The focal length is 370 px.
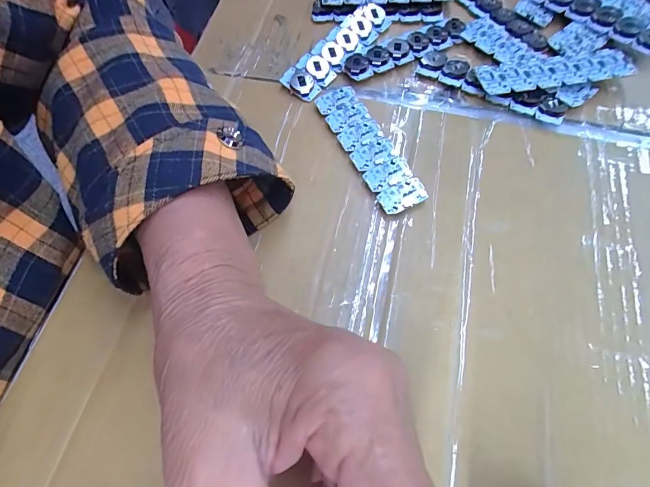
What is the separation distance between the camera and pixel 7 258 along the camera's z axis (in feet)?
0.638

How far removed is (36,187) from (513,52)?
326 mm

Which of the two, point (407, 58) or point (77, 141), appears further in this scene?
point (407, 58)

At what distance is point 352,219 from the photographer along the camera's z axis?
0.234 m

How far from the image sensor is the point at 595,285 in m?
0.209

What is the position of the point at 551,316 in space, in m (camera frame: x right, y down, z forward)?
(0.125, 0.040, 0.205)

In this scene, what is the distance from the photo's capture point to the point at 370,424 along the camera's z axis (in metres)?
0.098

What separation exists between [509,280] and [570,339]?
0.042m

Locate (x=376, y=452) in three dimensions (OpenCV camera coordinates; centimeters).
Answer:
(1.3, 5.4, 9.7)

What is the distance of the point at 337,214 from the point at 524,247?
113 mm

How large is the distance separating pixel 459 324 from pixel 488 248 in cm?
5.1

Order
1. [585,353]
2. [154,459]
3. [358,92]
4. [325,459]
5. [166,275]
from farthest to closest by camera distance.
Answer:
1. [358,92]
2. [585,353]
3. [154,459]
4. [166,275]
5. [325,459]

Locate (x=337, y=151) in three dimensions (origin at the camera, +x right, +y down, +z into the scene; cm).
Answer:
(0.8, -6.4, 25.7)

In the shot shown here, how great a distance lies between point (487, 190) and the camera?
0.784ft

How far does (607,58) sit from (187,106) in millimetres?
289

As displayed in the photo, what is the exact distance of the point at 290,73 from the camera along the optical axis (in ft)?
0.911

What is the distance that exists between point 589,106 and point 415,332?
205mm

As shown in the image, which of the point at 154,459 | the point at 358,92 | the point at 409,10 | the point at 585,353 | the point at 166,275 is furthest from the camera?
the point at 409,10

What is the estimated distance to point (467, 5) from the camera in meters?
0.310

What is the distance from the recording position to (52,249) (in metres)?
0.209

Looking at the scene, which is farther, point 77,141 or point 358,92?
point 358,92

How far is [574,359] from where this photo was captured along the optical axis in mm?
195
